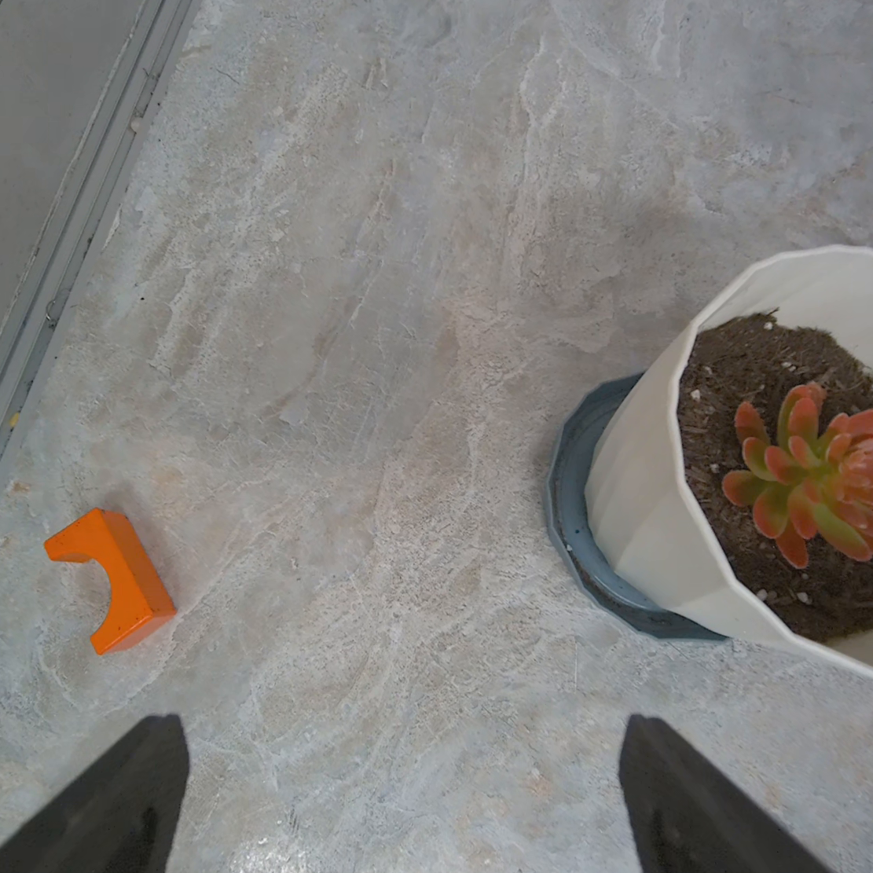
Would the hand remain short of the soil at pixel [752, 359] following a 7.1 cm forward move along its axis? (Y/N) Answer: Y
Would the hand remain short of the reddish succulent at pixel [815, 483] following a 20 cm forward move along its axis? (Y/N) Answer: N
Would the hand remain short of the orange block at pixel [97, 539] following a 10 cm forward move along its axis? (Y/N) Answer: Y
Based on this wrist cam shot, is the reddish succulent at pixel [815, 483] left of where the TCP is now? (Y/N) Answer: N
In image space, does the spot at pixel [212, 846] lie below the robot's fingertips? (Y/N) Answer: Y
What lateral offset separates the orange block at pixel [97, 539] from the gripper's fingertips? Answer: left 151 mm
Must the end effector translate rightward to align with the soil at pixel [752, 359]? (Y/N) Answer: Y
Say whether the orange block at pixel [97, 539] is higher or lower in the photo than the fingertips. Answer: higher
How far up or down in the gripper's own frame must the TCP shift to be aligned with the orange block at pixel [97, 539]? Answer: down 71 mm
